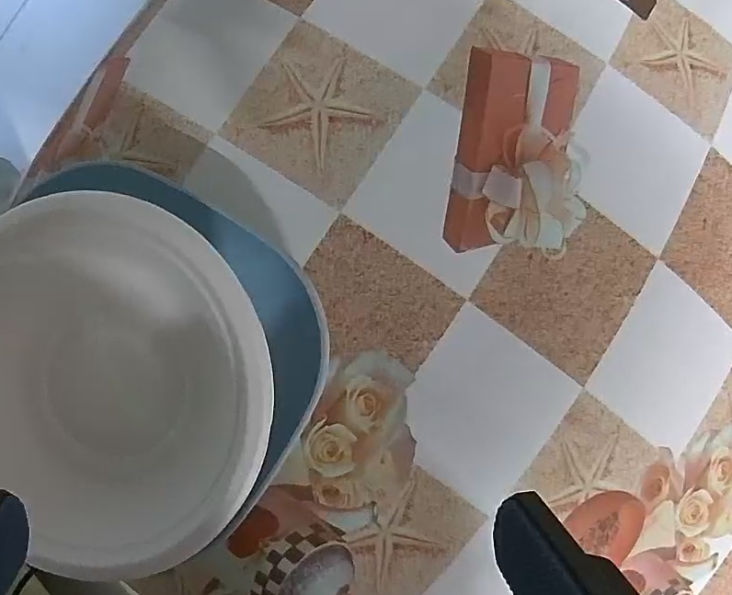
Query: distance from camera to the table seen at column 529, row 348?
Result: ~23 cm
Query: Order pixel column 523, row 509 and the white bowl seen at column 92, row 383 by distance to the camera: which is closest?
Result: pixel column 523, row 509
Query: So how far is the blue plate seen at column 254, row 266 from the table seen at column 529, row 348?
Result: ~12 cm
Query: Compared to pixel column 77, row 368, how much farther from the lens is pixel column 513, row 263?
Result: ~3 cm
Query: Tell me the distance from the camera to the blue plate seen at column 254, row 266.
Result: ~21 cm
Query: If I'm looking through this camera, how far away is pixel column 393, row 85?
Result: ~23 cm
Query: Between the white bowl seen at column 92, row 383 and pixel column 513, row 263, how far is it?
Result: ~18 cm
Query: What is the distance between the camera and pixel column 467, row 50?
Result: ~23 cm
